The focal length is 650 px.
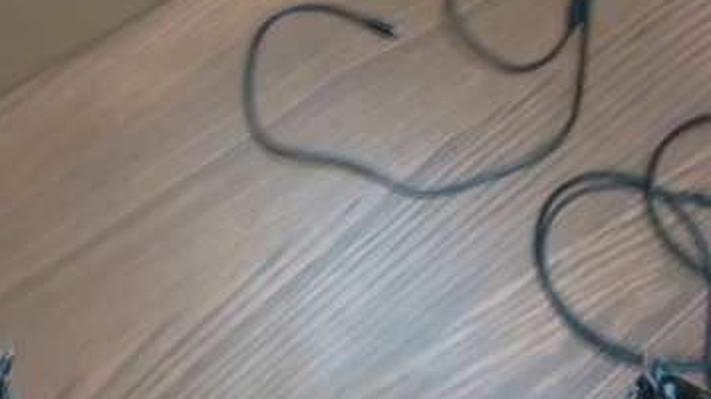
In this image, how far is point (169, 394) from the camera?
1.554 ft

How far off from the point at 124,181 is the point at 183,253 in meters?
0.082

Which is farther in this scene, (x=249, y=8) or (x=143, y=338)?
(x=249, y=8)

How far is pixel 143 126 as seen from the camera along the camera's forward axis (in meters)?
0.541

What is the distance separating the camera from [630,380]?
466 millimetres

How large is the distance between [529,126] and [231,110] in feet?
0.810

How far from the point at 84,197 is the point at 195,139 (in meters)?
0.102

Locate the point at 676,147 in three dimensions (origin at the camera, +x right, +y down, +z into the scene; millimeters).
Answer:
(253, -41, 517)

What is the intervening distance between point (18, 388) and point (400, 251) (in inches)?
12.02

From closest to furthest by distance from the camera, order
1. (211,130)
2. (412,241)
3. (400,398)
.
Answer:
1. (400,398)
2. (412,241)
3. (211,130)

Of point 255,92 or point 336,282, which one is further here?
point 255,92

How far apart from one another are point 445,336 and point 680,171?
0.226m

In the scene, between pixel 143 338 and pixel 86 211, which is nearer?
pixel 143 338

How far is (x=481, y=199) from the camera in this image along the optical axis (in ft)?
1.673

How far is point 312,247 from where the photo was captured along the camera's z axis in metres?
0.503

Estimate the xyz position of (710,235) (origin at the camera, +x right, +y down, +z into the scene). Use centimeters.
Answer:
(26.7, 2.6, 49.5)

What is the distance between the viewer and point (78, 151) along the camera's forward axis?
53.6 cm

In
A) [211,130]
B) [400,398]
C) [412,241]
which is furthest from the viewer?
[211,130]

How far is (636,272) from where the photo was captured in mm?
488

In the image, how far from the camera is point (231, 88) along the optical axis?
0.549 m

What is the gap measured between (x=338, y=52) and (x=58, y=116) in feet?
0.818

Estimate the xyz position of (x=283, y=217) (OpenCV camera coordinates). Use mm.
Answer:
(-58, 14, 512)

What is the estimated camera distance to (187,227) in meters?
0.512
